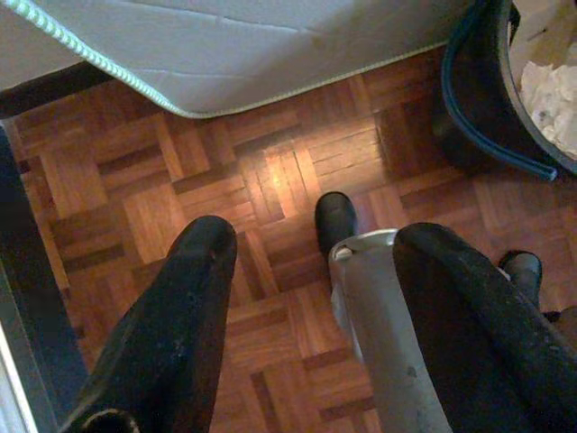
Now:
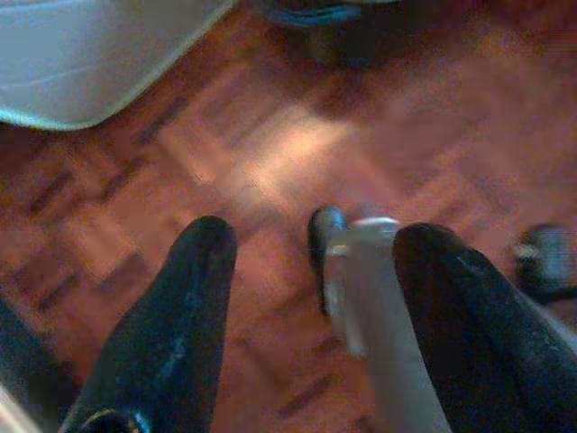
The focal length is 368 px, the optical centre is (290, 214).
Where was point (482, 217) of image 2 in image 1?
hidden
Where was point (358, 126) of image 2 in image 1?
hidden
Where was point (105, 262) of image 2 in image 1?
[158, 247]
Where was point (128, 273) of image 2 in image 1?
hidden
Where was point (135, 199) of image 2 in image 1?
[212, 201]
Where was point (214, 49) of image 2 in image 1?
[347, 96]
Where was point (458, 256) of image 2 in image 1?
on the gripper
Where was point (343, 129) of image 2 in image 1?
hidden
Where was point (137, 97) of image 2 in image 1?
[254, 107]
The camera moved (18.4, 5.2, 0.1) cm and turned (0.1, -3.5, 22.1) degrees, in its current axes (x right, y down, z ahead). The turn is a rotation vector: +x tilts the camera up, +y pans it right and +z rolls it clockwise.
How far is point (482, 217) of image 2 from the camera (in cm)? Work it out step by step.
Match in image 1: hidden, so can't triangulate
Depth ≈ 60.9 cm
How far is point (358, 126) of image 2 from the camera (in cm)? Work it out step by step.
Match in image 1: hidden, so can't triangulate
Depth ≈ 61.7 cm
